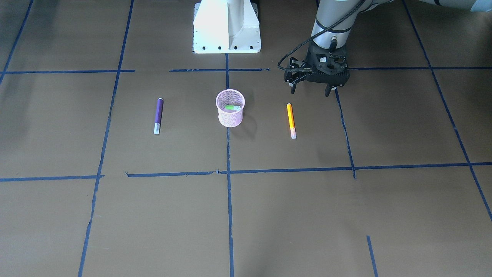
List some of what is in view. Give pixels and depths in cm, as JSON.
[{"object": "orange highlighter pen", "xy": [291, 118], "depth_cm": 91.6}, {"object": "white pillar with base", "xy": [220, 26], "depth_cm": 100.9}, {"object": "purple highlighter pen", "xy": [160, 103], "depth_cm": 91.8}]
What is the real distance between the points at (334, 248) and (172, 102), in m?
0.697
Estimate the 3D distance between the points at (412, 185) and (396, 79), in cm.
41.7
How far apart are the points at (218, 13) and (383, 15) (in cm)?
72.5
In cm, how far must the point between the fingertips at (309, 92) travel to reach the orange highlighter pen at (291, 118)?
20.2
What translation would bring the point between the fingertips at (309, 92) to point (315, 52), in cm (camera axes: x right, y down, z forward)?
-2.5, -5.6, -16.4
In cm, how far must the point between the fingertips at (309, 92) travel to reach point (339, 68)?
18.8
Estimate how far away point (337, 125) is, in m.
0.924
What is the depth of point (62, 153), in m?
0.837
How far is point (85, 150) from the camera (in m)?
0.843
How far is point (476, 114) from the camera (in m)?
0.968
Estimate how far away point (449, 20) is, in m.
1.170
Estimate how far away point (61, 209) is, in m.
0.768
